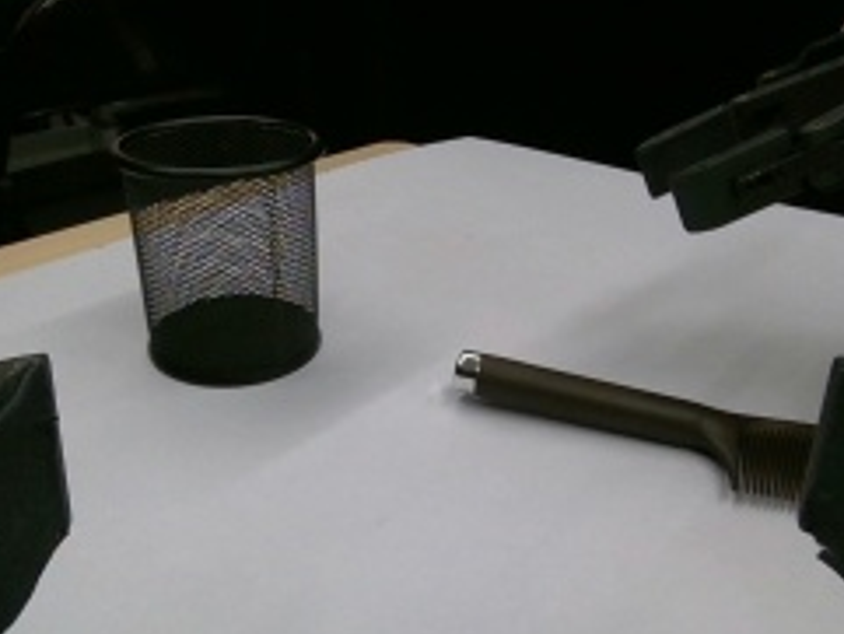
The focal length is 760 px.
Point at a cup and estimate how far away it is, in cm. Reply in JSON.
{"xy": [225, 239], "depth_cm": 30.6}
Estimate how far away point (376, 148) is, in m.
0.745
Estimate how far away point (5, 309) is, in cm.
40.4
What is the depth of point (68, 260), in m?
0.461
